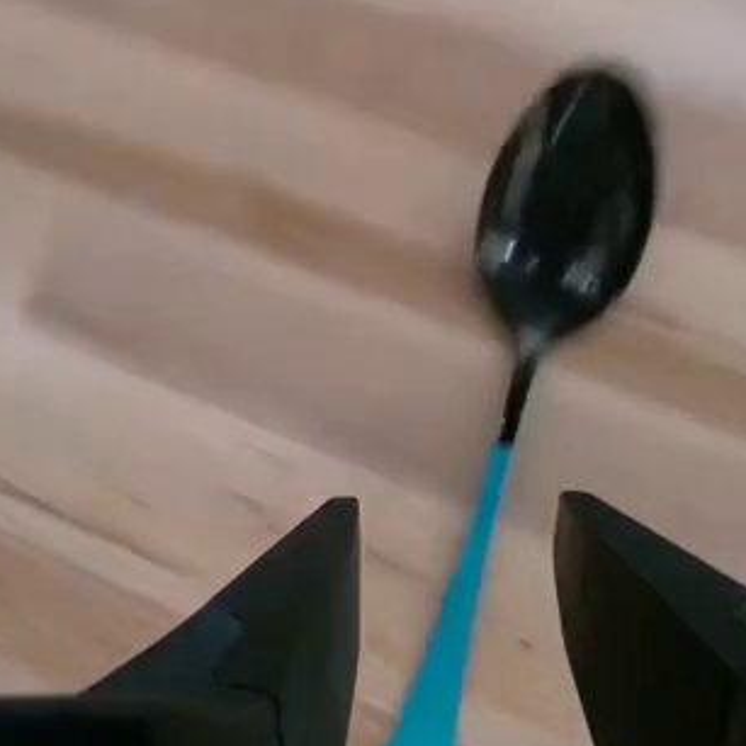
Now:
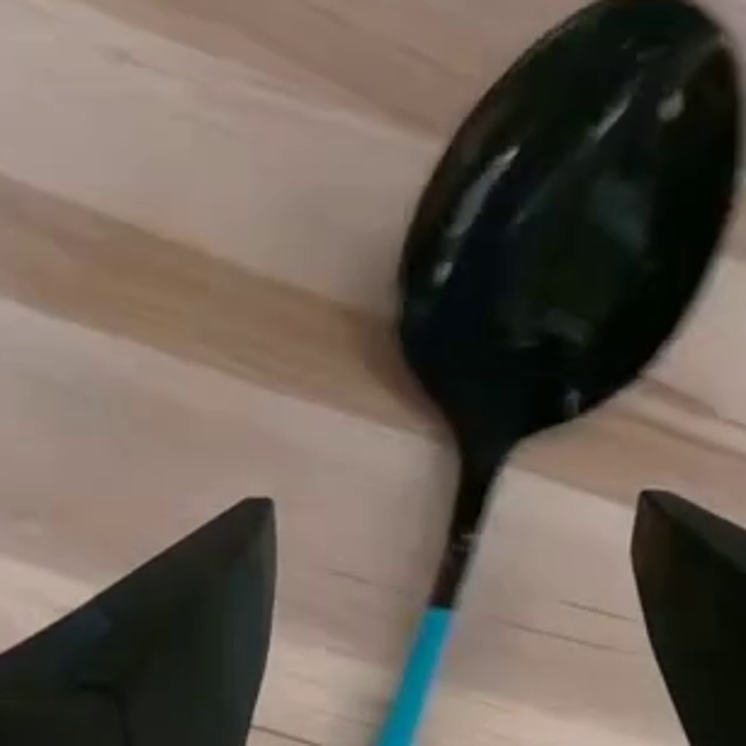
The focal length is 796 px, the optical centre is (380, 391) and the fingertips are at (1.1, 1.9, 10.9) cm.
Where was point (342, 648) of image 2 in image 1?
[433, 491]
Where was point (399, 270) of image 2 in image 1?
[475, 233]
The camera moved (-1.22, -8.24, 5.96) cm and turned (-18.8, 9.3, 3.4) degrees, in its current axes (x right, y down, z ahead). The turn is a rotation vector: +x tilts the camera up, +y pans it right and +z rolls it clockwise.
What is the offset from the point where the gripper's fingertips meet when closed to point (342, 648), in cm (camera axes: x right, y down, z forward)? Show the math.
Match in image 1: (433, 491)
Lens distortion: small
With the camera's turn undone = (433, 491) rotated by (18.8, -9.3, -3.4) degrees = (300, 227)
Disparity in y = 227 - 648 = -421 px
Pixels from centre = 227 - 391 = -164 px
Depth = (focal length · move down - pixels from centre · move ahead) / disparity = (796 · (-8.24) - (-164) · 5.96) / (-421) = (-6559.04 - (-977.44)) / (-421) = -5581.6 / (-421) = 13.3 cm
Right of the camera = (x - centre x) · depth / focal length = (342 - 380) · 13.3 / 796 = -0.6 cm
Down from the camera = (y - centre y) · depth / focal length = (648 - 391) · 13.3 / 796 = 4.3 cm
Offset = (right, down, depth) - fingertips = (-0.6, 4.3, 13.3) - (1.1, 1.9, 10.9) = (-1.7, 2.4, 2.4) cm
Is that point where the fingertips would close? no
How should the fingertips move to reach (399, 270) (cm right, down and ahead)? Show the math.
Match in image 1: (475, 233)
Lens distortion: small
With the camera's turn undone = (475, 233) rotated by (18.8, -9.3, -3.4) degrees = (329, -70)
Disparity in y = -70 - 270 = -340 px
Pixels from centre = -70 - 391 = -461 px
Depth = (focal length · move down - pixels from centre · move ahead) / disparity = (796 · (-8.24) - (-461) · 5.96) / (-340) = (-6559.04 - (-2747.56)) / (-340) = -3811.48 / (-340) = 11.2 cm
Right of the camera = (x - centre x) · depth / focal length = (399 - 380) · 11.2 / 796 = 0.3 cm
Down from the camera = (y - centre y) · depth / focal length = (270 - 391) · 11.2 / 796 = -1.7 cm
Offset = (right, down, depth) - fingertips = (0.3, -1.7, 11.2) - (1.1, 1.9, 10.9) = (-0.8, -3.6, 0.3) cm
Is that point where the fingertips would close? no
